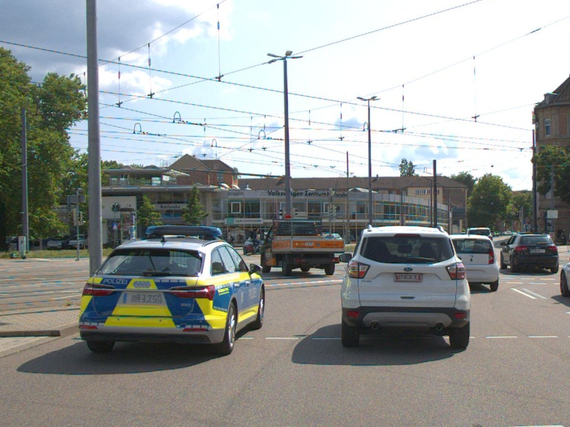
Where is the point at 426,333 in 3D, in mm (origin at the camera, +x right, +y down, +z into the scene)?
(1921, 1554, 10489)

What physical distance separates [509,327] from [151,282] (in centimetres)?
680

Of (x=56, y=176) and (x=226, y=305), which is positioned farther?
(x=56, y=176)

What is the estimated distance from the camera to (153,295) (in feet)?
30.6

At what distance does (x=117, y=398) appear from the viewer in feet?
24.3

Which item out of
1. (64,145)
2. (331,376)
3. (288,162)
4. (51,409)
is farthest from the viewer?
(64,145)

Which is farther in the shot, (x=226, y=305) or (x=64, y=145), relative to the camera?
(x=64, y=145)

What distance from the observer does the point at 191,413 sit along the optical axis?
266 inches

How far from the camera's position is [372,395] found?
7.45 metres

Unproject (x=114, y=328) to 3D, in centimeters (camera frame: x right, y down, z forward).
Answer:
(-195, 127, 918)

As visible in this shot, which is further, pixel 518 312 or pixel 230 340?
pixel 518 312

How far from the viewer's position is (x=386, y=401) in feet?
23.6

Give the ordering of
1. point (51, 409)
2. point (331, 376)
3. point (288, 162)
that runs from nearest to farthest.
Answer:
point (51, 409), point (331, 376), point (288, 162)

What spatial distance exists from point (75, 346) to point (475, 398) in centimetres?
598

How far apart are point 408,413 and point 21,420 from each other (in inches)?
129

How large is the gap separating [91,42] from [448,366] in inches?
384

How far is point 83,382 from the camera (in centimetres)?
853

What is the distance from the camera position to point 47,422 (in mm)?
6626

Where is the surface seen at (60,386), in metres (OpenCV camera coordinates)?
(-2.28, 1.69, 8.18)

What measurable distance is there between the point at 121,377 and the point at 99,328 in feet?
2.96

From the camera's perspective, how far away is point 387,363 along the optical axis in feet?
31.2

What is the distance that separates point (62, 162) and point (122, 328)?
231 ft

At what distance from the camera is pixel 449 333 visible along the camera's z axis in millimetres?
10509
